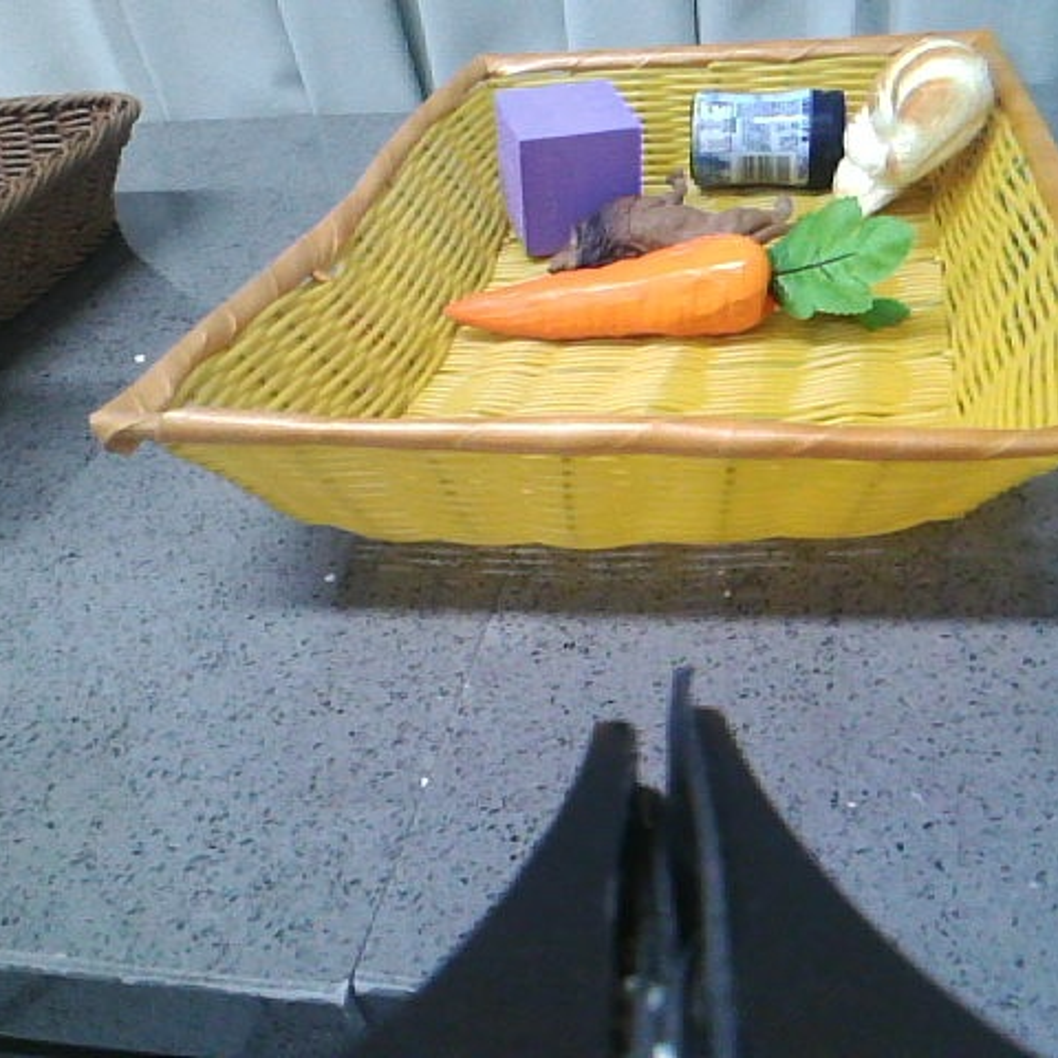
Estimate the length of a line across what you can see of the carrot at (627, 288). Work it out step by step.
Actual span ~ 13.4 cm
Opposite edges: (463, 298), (771, 281)
Apparent span = sqrt((771 - 463)**2 + (298 - 281)**2) = 308 px
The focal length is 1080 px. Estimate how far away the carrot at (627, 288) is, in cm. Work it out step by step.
Distance from the camera = focal length * actual span / apparent span = 1080 * 13.4 / 308 = 47.0 cm
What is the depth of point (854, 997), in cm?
6.6
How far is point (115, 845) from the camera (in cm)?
29.3
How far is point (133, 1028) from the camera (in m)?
0.272
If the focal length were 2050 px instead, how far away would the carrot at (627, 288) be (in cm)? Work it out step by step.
Distance from the camera = focal length * actual span / apparent span = 2050 * 13.4 / 308 = 89.2 cm
